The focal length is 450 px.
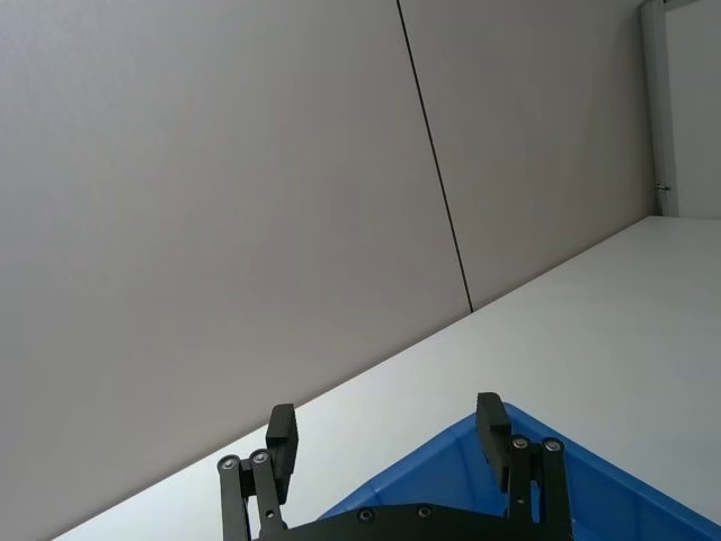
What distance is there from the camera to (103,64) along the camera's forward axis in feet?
1.364

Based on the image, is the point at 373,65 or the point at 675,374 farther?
the point at 373,65

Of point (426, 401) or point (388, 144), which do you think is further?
point (388, 144)

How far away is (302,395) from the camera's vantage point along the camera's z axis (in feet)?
1.824

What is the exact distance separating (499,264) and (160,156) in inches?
19.02

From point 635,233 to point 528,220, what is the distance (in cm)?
22.8

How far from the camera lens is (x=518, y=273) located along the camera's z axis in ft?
2.276

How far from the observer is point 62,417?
43.4 cm

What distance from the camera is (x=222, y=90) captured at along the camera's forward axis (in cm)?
46.5

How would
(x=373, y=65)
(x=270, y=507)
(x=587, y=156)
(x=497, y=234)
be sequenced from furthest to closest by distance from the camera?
(x=587, y=156) > (x=497, y=234) > (x=373, y=65) > (x=270, y=507)

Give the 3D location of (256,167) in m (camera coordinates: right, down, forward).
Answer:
(-0.117, -0.107, 0.491)

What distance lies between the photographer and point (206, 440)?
507mm

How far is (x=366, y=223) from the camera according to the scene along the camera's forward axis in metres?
0.562

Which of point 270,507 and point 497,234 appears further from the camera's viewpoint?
point 497,234

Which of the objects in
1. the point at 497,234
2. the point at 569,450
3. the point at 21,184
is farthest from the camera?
the point at 497,234

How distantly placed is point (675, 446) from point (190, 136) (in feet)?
1.717

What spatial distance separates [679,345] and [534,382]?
158 millimetres

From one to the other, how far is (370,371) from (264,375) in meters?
0.136

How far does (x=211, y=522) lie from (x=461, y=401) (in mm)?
272

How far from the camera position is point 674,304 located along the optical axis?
53.8cm

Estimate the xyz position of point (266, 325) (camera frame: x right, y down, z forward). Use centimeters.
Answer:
(-11.2, 7.2, 52.0)

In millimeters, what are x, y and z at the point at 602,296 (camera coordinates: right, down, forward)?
(325, 45, 597)

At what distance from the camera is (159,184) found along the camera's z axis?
449 millimetres
